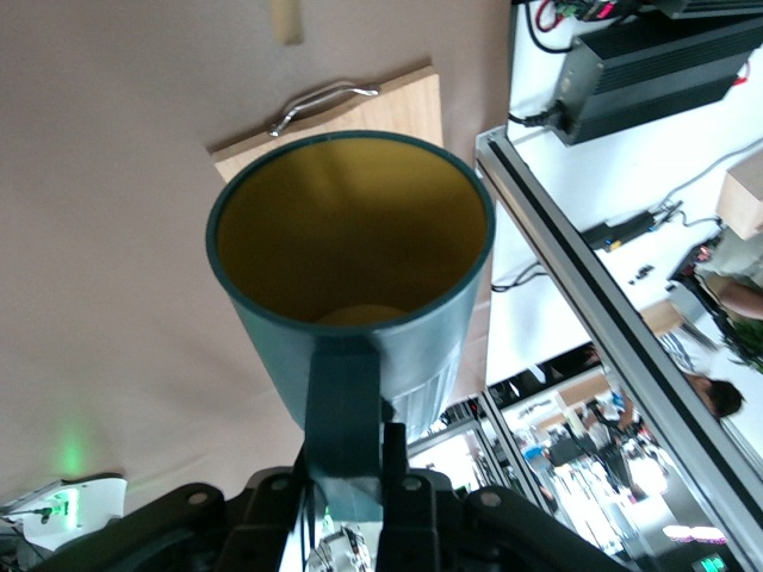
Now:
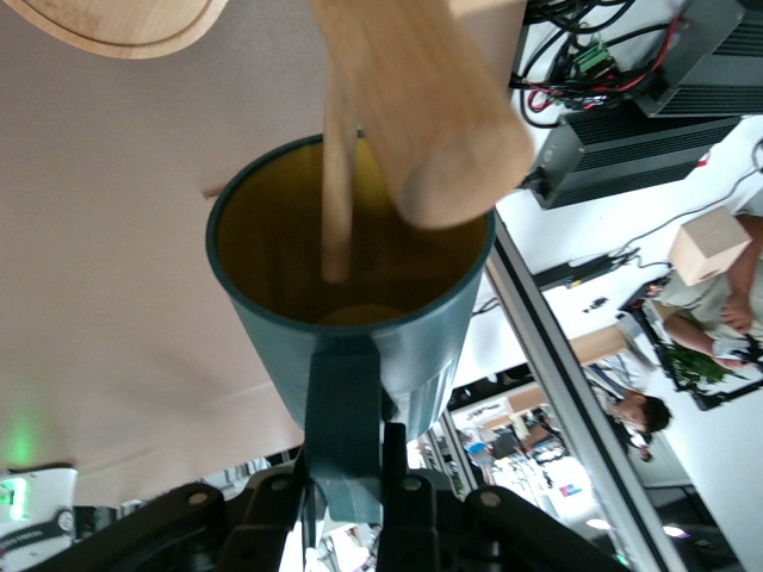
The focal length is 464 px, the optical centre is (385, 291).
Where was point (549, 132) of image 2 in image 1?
[563, 58]
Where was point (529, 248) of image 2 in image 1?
[563, 204]
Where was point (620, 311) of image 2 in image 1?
[670, 282]
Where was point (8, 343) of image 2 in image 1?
[40, 333]
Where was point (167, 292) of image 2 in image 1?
[187, 269]
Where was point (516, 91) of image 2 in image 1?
[521, 6]
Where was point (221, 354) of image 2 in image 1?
[251, 342]
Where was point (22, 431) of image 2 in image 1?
[69, 439]
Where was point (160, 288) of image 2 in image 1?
[179, 265]
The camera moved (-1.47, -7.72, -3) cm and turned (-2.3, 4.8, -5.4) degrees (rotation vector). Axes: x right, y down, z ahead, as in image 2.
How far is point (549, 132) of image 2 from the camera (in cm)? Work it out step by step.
Same point in image 1: (563, 58)
Lens distortion: small
Corrected for the turn = (563, 58) rotated by (2.3, -4.8, 5.4) degrees = (544, 58)
Disparity in y = 58 - 132 = -74 px
Pixels from centre = 58 - 291 = -233 px
Depth = (focal length * move down - pixels from centre * move ahead) / disparity = (464 * (-7.72) - (-233) * (-3)) / (-74) = (-3582.08 - 699) / (-74) = -4281.08 / (-74) = 57.9 cm
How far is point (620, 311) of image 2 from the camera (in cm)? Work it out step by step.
Same point in image 1: (670, 282)
Lens distortion: small
Corrected for the turn = (670, 282) rotated by (2.3, -4.8, 5.4) degrees = (620, 288)
Disparity in y = 288 - 311 = -23 px
Pixels from centre = 288 - 291 = -3 px
Depth = (focal length * move down - pixels from centre * move ahead) / disparity = (464 * (-7.72) - (-3) * (-3)) / (-23) = (-3582.08 - 9) / (-23) = -3591.08 / (-23) = 156.1 cm
